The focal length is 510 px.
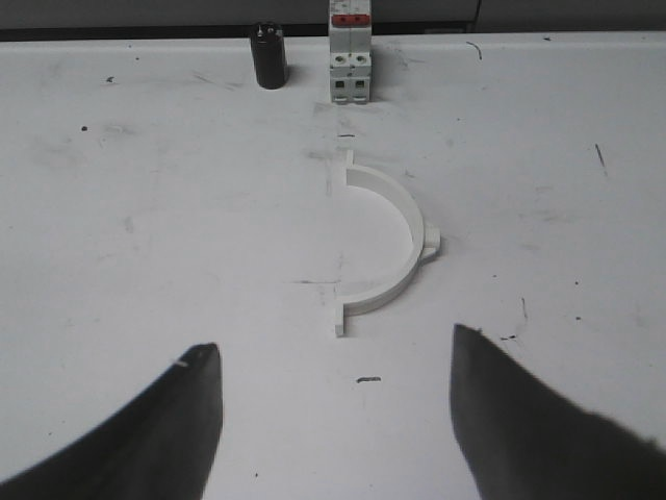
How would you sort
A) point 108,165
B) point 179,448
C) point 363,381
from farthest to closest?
point 108,165
point 363,381
point 179,448

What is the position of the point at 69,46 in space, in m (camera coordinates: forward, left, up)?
(0.522, 0.263, 0.193)

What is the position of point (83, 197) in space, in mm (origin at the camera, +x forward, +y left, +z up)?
(418, 199, 33)

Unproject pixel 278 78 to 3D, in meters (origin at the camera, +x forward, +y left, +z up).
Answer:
(0.473, 0.047, 0.146)

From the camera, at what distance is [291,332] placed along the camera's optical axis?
13.82 inches

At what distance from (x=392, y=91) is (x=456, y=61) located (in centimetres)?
7.3

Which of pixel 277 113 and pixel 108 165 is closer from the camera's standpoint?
pixel 108 165

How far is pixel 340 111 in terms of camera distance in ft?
1.518

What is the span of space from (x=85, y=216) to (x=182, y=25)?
0.236m

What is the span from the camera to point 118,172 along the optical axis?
0.432 meters

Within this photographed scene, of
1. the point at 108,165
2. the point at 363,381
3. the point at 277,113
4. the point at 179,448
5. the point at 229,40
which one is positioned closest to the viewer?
the point at 179,448

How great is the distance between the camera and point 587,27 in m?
0.522

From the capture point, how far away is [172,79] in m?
0.492

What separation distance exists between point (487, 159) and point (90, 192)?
1.076 feet

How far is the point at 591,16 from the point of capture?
1.679ft

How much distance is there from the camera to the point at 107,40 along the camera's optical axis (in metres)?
0.526

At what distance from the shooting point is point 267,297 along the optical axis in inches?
14.40

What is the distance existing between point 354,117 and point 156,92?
0.617 ft

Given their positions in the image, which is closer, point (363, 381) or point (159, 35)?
point (363, 381)

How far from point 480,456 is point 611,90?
46.3cm

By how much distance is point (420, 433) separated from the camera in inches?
12.32

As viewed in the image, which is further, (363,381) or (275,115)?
(275,115)

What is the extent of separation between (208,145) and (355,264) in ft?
0.567
